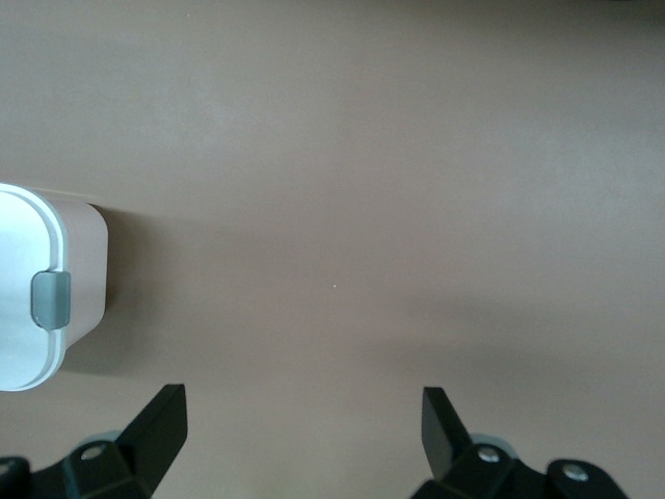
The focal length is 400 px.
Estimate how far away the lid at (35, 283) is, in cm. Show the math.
Actual size ~ 22.2 cm
Opposite edges: (35, 194), (35, 385)
Size in the image = 385 - 194 = 191 px
Distance = focal length * actual size / size in the image = 400 * 22.2 / 191 = 46.5 cm
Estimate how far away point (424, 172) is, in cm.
56.8
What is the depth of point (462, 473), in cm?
10.1
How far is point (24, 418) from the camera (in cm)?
63.2
